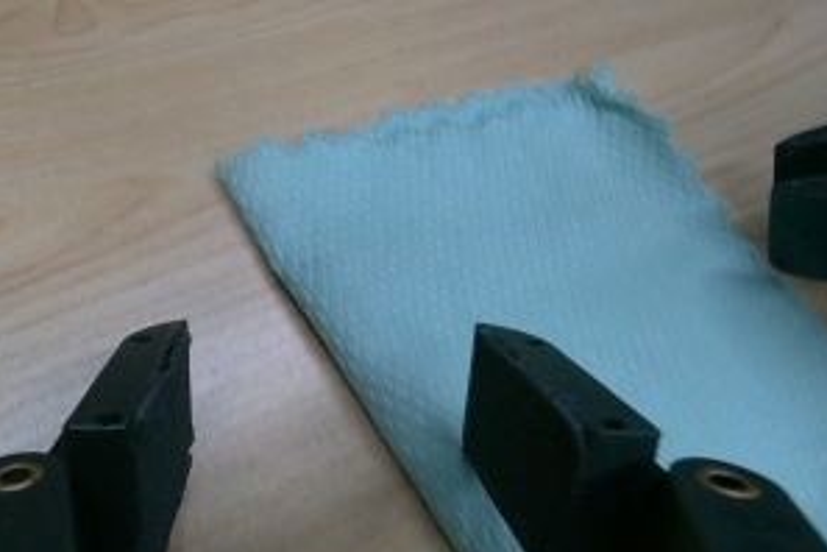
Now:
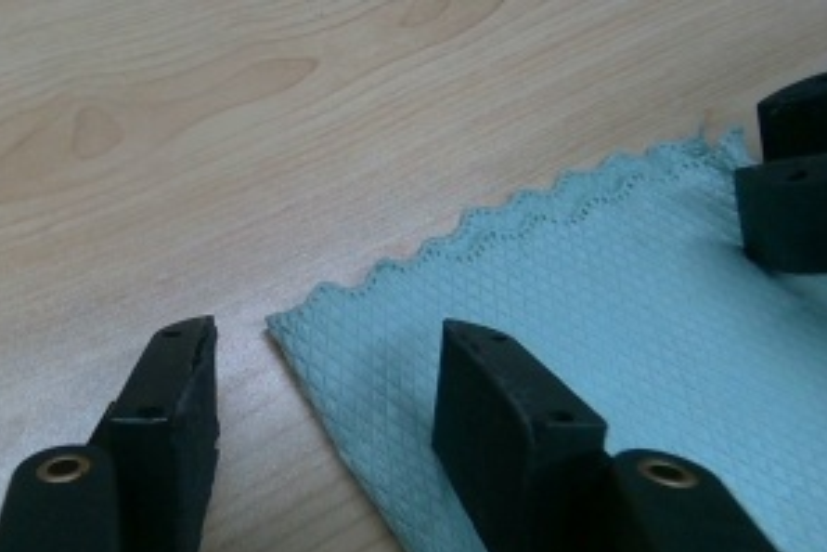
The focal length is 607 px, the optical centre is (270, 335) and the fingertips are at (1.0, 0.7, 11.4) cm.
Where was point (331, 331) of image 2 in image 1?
[269, 181]
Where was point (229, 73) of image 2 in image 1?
out of view
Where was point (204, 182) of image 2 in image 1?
[167, 65]
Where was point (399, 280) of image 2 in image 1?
[330, 150]
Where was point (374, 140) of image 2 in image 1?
[316, 53]
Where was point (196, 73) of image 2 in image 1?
out of view
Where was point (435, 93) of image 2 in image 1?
[369, 26]
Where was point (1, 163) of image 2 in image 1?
out of view
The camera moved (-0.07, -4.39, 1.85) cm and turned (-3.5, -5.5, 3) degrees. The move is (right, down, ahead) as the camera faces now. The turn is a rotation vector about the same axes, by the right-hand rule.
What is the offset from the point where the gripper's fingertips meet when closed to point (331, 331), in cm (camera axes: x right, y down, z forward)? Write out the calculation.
In image 1: (269, 181)
Lens distortion: small
Without the rotation = (269, 181) rotated by (3.5, 5.5, -3) degrees = (319, 139)
Parallax in y = 139 - 331 = -192 px
Pixels from centre = 139 - 335 = -196 px
Depth = (focal length × move down - pixels from centre × move ahead) / parallax = (607 × (-4.39) - (-196) × 1.85) / (-192) = (-2664.73 - (-362.6)) / (-192) = -2302.13 / (-192) = 12.0 cm
Right of the camera = (x - centre x) × depth / focal length = (331 - 270) × 12.0 / 607 = 1.2 cm
Down from the camera = (y - centre y) × depth / focal length = (331 - 335) × 12.0 / 607 = -0.1 cm
From the fingertips = (right, down, depth) - fingertips = (1.2, -0.1, 12.0) - (1.0, 0.7, 11.4) = (0.2, -0.8, 0.6) cm
Between the fingers? maybe
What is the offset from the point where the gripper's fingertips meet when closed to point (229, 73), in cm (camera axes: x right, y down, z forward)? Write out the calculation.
In image 1: out of view, so can't triangulate
Depth by eye ≈ 14.9 cm
Right of the camera = (x - centre x) × depth / focal length = (229 - 270) × 14.9 / 607 = -1.0 cm
Down from the camera = (y - centre y) × depth / focal length = (73 - 335) × 14.9 / 607 = -6.4 cm
From the fingertips = (right, down, depth) - fingertips = (-1.0, -6.4, 14.9) - (1.0, 0.7, 11.4) = (-2.0, -7.1, 3.5) cm
Between the fingers? no
